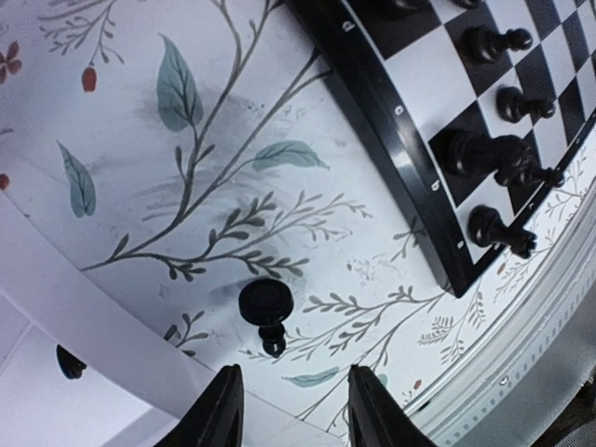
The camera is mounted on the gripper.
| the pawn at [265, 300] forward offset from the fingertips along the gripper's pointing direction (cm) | 2.6 |
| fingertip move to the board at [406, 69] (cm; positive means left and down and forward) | [-3.6, -9.2, 4.2] |
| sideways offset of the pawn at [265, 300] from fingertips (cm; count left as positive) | 1.1 |
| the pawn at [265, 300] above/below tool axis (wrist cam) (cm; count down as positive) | -1.3 |
